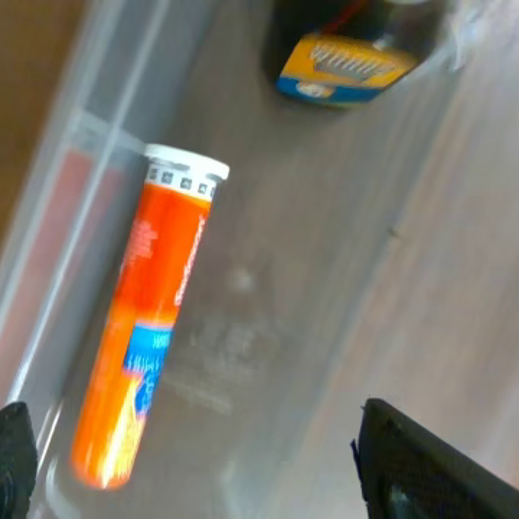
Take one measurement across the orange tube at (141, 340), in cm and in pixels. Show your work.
True span ≈ 14.2 cm
Edge pixels: (105, 488), (188, 153)
Span in the image = sqrt((188 - 105)^2 + (488 - 153)^2) = 345 px
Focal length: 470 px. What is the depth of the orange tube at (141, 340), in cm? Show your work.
Depth = focal length * true span / span in the image = 470 * 14.2 / 345 = 19.3 cm
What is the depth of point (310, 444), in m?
0.221
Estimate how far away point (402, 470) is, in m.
0.076
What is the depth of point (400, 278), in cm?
21.1
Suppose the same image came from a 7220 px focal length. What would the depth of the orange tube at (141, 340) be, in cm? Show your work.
Depth = focal length * true span / span in the image = 7220 * 14.2 / 345 = 297.2 cm
